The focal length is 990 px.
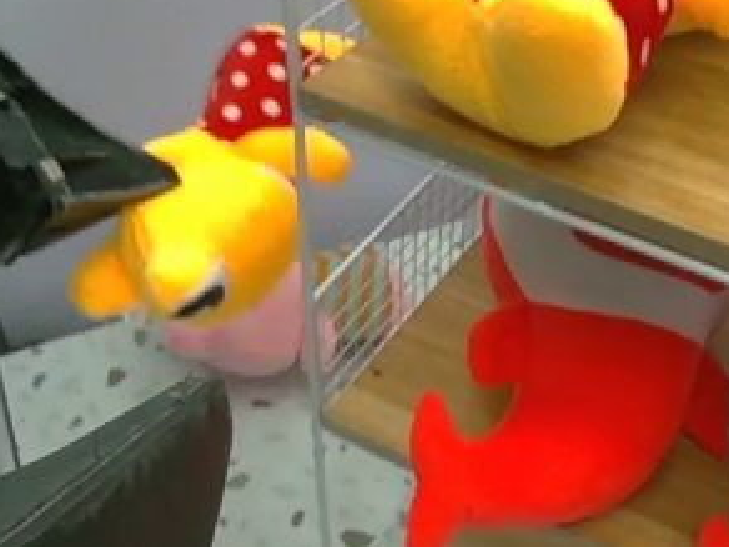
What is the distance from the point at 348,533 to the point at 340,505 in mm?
23

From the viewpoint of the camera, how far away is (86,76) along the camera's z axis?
721 mm

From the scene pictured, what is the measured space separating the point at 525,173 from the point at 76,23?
485 mm

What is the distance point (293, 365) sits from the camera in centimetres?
79.9

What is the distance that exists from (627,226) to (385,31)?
0.306 feet

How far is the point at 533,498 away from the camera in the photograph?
14.36 inches

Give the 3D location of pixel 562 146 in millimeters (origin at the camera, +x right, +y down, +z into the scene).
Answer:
(63, -40, 306)

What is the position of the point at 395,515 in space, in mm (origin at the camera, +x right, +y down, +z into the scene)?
(23, 170, 692)

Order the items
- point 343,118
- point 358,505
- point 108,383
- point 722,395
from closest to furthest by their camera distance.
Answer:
1. point 343,118
2. point 722,395
3. point 358,505
4. point 108,383

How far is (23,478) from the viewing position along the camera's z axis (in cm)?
10.6

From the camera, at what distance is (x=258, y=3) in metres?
0.736

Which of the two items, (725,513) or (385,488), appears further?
(385,488)

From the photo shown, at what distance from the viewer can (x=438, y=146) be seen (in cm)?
31.2

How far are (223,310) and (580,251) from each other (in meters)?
0.182

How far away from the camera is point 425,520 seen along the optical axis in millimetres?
366

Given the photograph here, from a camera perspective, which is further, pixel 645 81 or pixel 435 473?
pixel 435 473

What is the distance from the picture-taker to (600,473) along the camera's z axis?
1.209 feet

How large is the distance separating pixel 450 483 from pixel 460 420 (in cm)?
7.4

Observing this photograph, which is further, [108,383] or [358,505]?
[108,383]

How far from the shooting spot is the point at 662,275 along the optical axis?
15.18 inches

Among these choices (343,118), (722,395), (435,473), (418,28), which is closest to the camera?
(418,28)

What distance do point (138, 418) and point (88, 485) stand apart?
2.4cm

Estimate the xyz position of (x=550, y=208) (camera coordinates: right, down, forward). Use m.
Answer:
(0.058, -0.020, 0.304)
